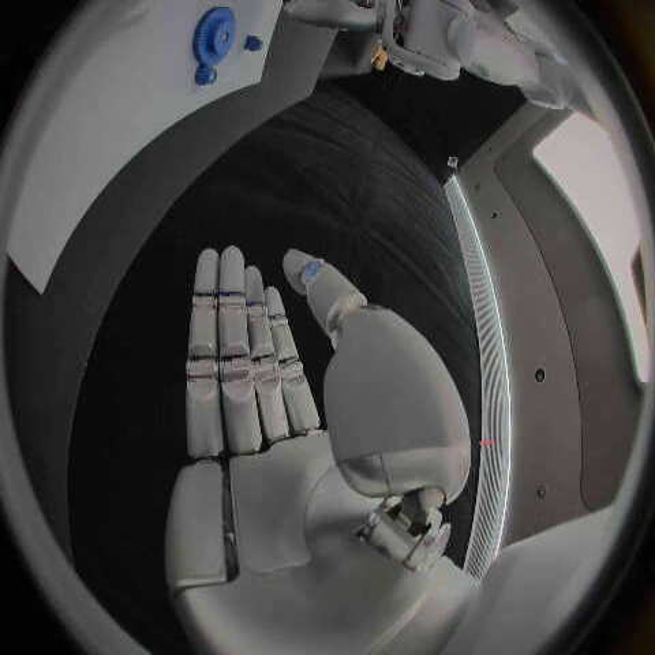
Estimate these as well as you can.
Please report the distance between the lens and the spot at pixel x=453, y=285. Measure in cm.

134.5 cm, roughly.

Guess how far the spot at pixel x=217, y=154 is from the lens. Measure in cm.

That's 23.4 cm.

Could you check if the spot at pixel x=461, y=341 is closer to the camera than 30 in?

Nope.

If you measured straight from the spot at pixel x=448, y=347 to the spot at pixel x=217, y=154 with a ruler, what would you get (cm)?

Best guess: 143.9 cm.

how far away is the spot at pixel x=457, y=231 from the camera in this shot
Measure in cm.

173.1 cm or so.

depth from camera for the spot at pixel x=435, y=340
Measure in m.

The camera is 1.071 m from the spot at pixel x=435, y=340.

